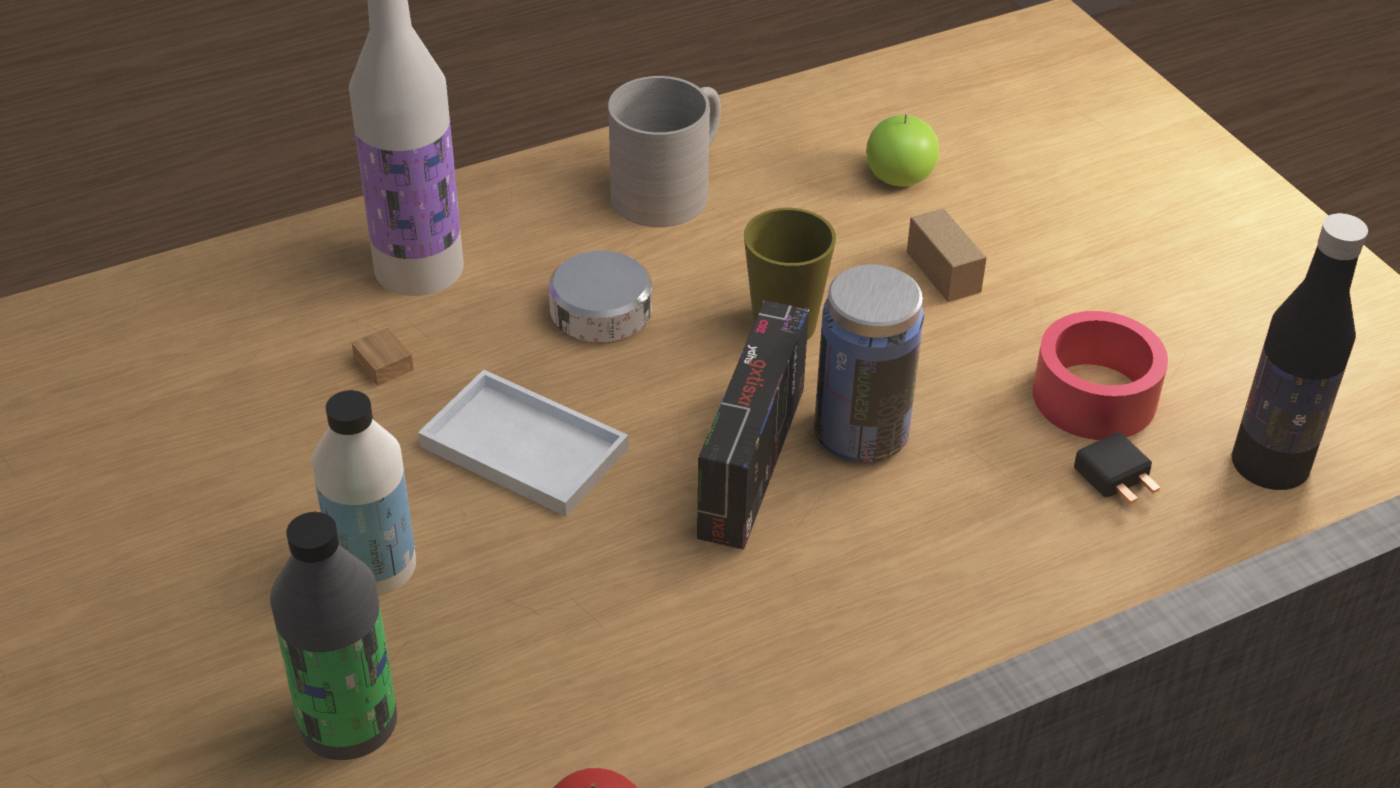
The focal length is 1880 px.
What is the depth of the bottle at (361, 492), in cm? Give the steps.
Physical size ≈ 6.0 cm
Opposite edges: (318, 500), (405, 485)
Size in the image = √((405 − 318)² + (500 − 485)²) = 88 px
Distance from the camera = focal length × physical size / size in the image = 1880 × 6.0 / 88 = 128.2 cm
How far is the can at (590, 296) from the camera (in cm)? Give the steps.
Physical size ≈ 8.3 cm
Opposite edges: (549, 296), (651, 296)
Size in the image = 651 − 549 = 102 px
Distance from the camera = focal length × physical size / size in the image = 1880 × 8.3 / 102 = 153.0 cm
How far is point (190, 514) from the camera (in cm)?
139.9
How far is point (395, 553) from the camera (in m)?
1.325
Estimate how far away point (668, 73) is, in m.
3.304
